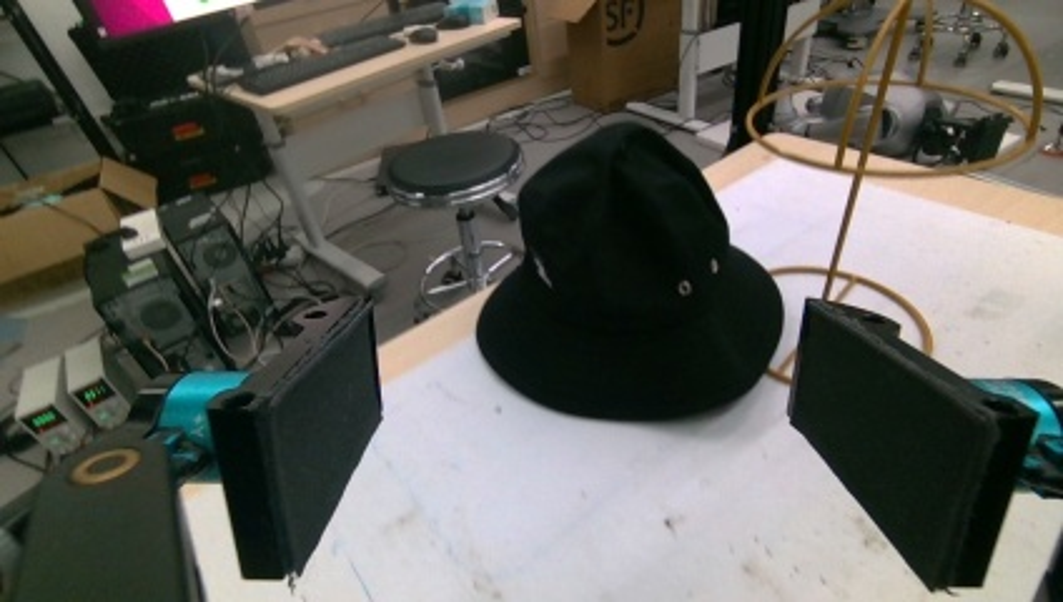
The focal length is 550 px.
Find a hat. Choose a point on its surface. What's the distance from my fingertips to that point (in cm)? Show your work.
Where the fingertips would meet: at (577, 336), depth ≈ 11.4 cm
Hat: at (620, 274), depth ≈ 38.8 cm
Forward = object depth − fingertip depth = 38.8 − 11.4 = 27.4 cm
Right of the fingertips ≈ 5.4 cm
Down from the fingertips ≈ -2.6 cm
Distance = √(forward² + right² + down²) = √(27.4² + 5.4² + (-2.6)²) = 28.0 cm
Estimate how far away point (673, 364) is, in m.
0.399
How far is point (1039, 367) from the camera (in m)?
0.399
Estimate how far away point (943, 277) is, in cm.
49.0
